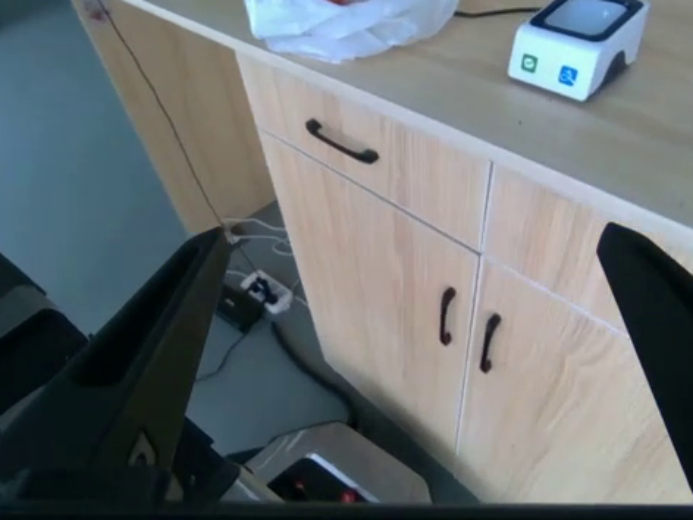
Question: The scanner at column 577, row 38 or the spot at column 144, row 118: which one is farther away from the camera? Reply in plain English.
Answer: The spot at column 144, row 118 is the farther one.

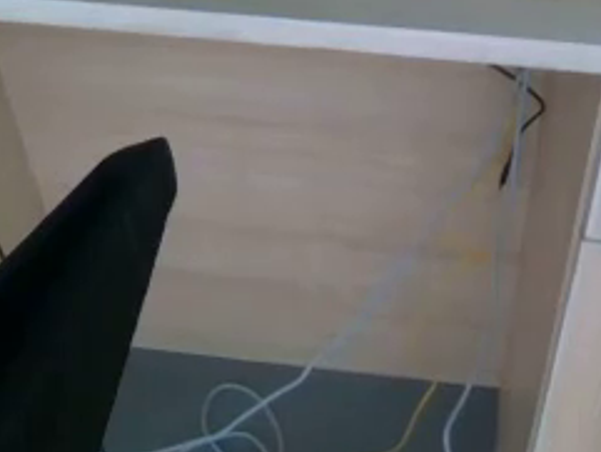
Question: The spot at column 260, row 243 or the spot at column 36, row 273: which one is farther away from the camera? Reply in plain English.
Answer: The spot at column 260, row 243 is the farther one.

